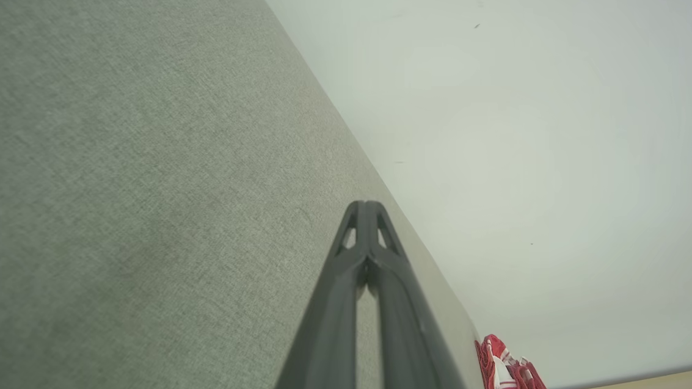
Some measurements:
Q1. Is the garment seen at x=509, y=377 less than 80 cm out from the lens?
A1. Yes

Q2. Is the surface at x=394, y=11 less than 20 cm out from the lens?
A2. No

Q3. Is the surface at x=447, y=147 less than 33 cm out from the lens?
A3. No

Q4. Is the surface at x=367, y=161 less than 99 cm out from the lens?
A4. Yes

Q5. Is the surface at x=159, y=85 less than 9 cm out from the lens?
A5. No

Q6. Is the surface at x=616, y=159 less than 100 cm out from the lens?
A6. Yes

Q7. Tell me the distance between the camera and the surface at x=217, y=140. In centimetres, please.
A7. 20.7 cm

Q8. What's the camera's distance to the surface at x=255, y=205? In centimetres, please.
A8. 21.2 cm

